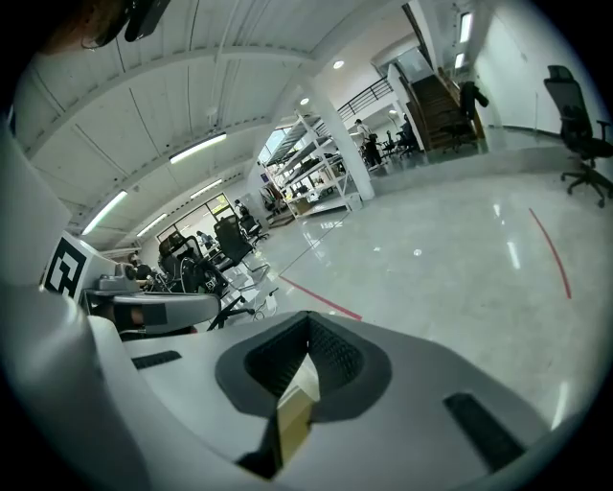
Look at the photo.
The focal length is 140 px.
Estimate depth: the spot at (418,235). (Unit: m) Roughly is fine. Answer in a sentence.
By my estimate, the spot at (418,235) is 1.1 m from the camera.

Compute the depth of the spot at (329,226) in camera coordinates. (Unit: m) Roughly is fine. Answer in a sentence.
In camera coordinates, the spot at (329,226) has a depth of 2.4 m.

Looking at this photo, what's the depth of the spot at (311,122)? (Unit: m) Roughly is fine. Answer in a sentence.
The estimated depth of the spot at (311,122) from the camera is 2.3 m.

Which of the spot at (435,264) and the spot at (331,118) is at the front, depth-wise? Answer in a sentence.
Comparing the spot at (435,264) with the spot at (331,118), the nearer to the camera is the spot at (435,264).

Along the viewing direction, how far away is the spot at (194,127)? (Unit: m) Roughly is fine. Answer in a sentence.
In camera coordinates, the spot at (194,127) has a depth of 1.8 m.

How far away does the spot at (253,137) sit from the point where this was shot? (Unit: m) Roughly is fine. Answer in a sentence.
The image puts the spot at (253,137) at a depth of 3.4 m.

Estimate, in the real 3D scene, the distance from the spot at (331,118) to the spot at (435,264). (Unit: m) Roughly is fine. Answer in a sentence.
The segment joining the spot at (331,118) and the spot at (435,264) has a length of 2.7 m.

